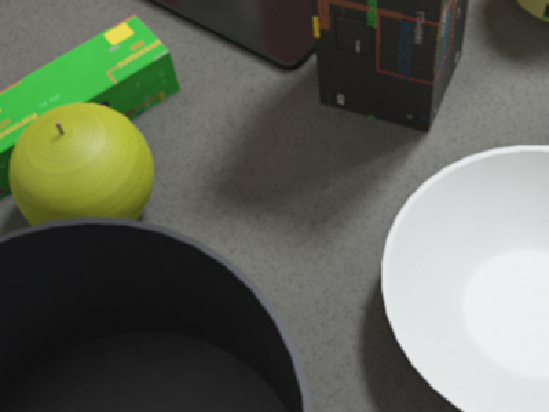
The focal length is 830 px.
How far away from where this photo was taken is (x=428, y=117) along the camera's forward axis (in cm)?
50.4

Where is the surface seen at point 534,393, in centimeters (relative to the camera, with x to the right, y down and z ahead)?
(13.0, 9.4, 41.8)

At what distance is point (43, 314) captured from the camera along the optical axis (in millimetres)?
422

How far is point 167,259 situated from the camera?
1.251ft

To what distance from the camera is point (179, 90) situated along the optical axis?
0.554 metres

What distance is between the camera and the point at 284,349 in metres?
0.339

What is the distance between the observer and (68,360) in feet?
1.487

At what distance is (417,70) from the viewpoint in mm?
473

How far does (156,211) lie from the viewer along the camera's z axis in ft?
1.657
